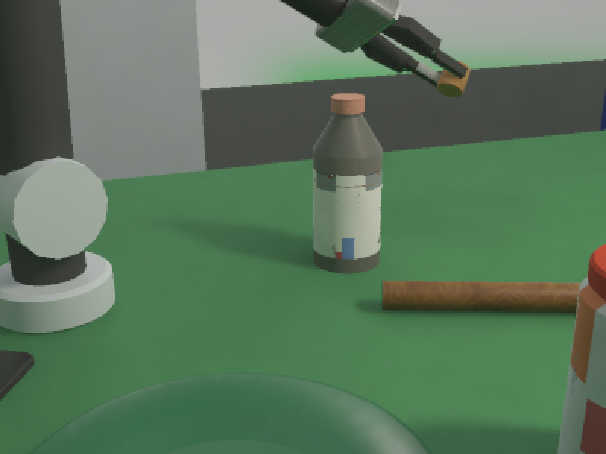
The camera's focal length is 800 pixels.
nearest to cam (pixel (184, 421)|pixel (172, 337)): Pixel (184, 421).
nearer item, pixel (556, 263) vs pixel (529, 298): Pixel (529, 298).
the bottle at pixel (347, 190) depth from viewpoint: 71.8 cm.
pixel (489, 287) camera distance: 65.9 cm.
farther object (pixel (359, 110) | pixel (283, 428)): Pixel (359, 110).
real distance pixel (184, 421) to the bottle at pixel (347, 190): 28.5 cm.
